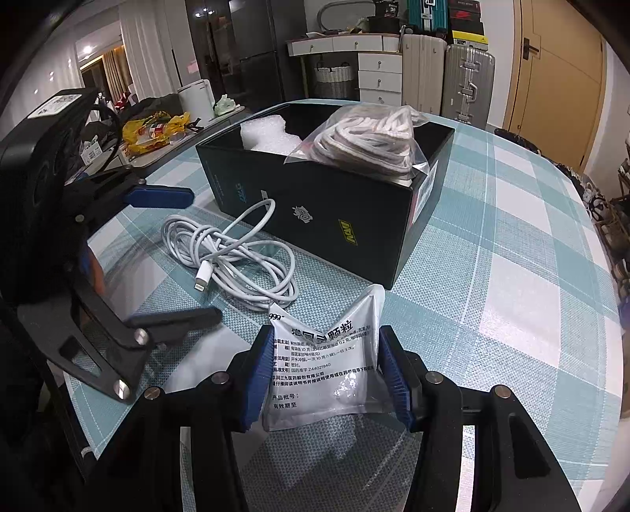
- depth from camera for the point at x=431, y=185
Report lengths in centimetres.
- 13.1 cm.
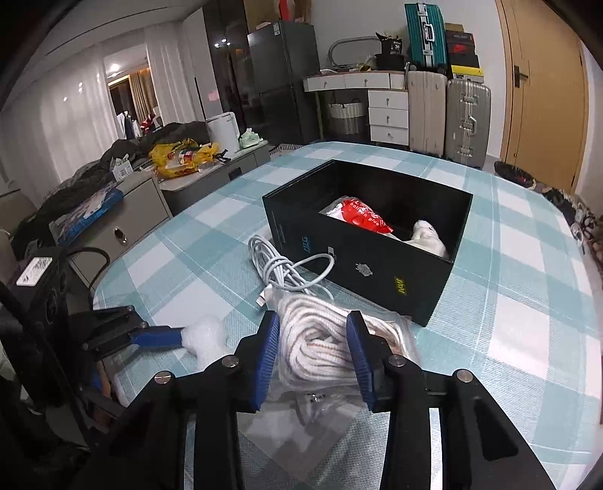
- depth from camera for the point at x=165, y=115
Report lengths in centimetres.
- 241.1 cm.
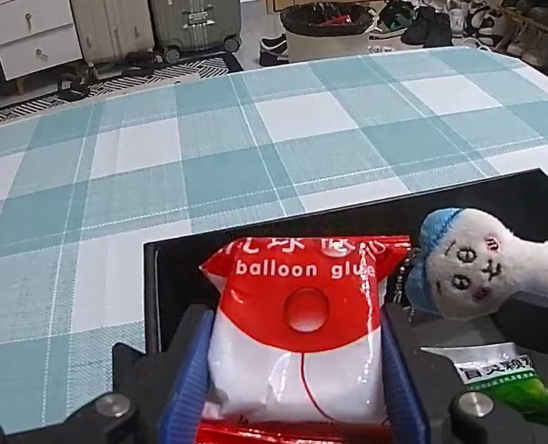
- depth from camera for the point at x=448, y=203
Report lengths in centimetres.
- 18.5 cm.
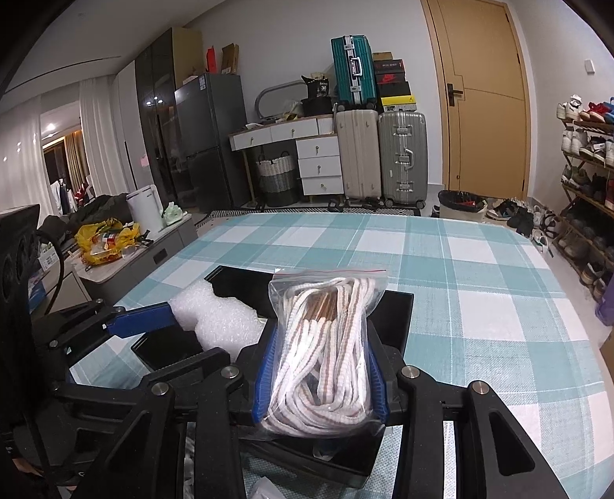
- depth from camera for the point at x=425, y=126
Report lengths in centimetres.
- 137.1 cm.
